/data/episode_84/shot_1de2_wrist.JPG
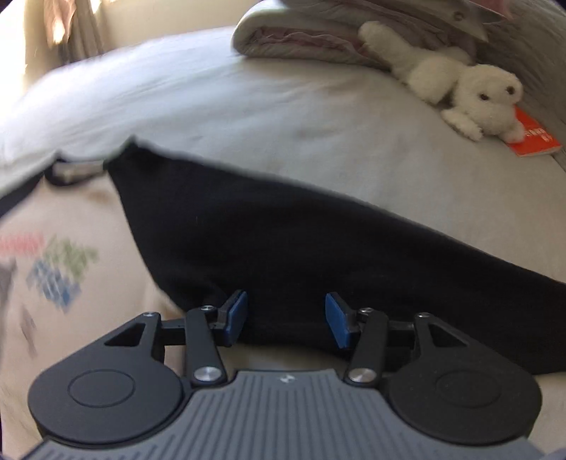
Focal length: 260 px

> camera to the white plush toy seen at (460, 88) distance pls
309 mm
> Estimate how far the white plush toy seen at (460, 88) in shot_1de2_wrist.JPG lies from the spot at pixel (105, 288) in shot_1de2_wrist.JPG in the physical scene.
526 mm
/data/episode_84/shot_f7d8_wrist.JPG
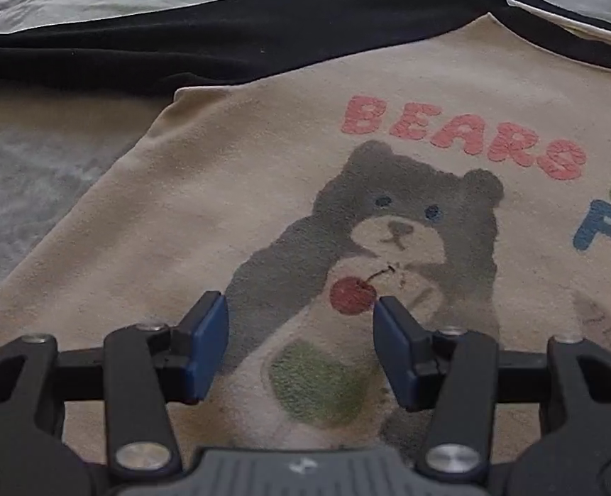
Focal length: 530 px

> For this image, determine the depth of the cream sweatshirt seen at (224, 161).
237 mm
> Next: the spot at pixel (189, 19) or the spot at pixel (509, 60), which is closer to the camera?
the spot at pixel (509, 60)
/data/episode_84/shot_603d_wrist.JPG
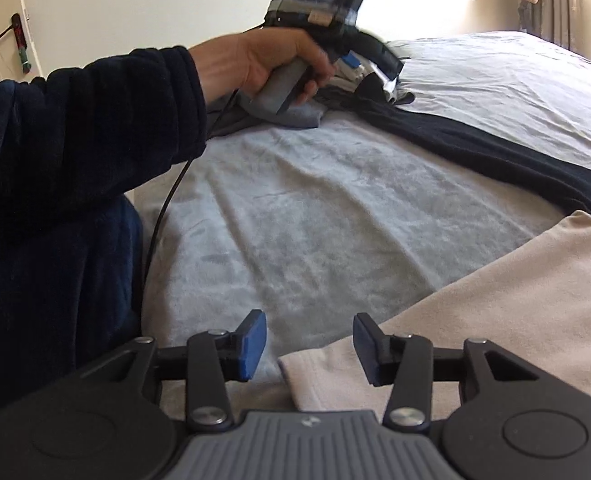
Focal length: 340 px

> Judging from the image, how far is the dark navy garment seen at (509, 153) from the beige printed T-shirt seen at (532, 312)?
223 mm
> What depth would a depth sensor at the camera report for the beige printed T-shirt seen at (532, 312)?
181 mm
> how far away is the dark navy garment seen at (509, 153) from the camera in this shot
323 mm
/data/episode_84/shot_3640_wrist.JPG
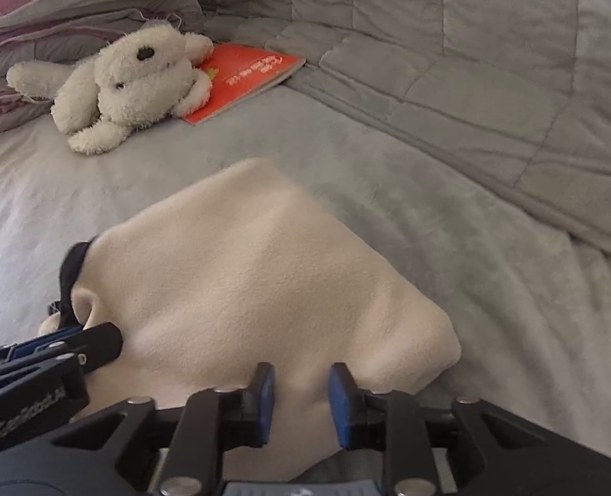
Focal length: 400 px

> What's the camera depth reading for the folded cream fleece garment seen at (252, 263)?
186 mm
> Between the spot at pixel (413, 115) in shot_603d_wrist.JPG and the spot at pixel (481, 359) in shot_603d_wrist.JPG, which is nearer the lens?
the spot at pixel (481, 359) in shot_603d_wrist.JPG
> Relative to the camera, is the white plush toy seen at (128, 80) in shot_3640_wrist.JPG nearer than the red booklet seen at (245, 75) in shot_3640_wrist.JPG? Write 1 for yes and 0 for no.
1
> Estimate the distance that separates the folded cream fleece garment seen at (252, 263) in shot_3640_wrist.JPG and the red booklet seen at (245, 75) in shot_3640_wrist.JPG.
364 mm
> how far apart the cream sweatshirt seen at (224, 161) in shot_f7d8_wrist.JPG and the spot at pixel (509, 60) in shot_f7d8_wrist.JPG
155 mm
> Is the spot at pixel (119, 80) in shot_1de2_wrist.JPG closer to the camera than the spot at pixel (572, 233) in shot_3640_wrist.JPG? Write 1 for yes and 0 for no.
0
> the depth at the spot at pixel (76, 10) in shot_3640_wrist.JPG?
497 mm
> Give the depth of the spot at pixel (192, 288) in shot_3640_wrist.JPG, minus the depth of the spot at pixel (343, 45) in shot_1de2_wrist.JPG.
-275 mm
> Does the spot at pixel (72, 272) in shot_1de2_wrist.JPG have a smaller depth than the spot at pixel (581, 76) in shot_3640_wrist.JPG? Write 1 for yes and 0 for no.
1
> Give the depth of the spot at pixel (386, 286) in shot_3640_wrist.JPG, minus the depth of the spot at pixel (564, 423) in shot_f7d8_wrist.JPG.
118 mm
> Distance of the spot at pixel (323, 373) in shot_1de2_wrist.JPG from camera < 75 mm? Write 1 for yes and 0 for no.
1
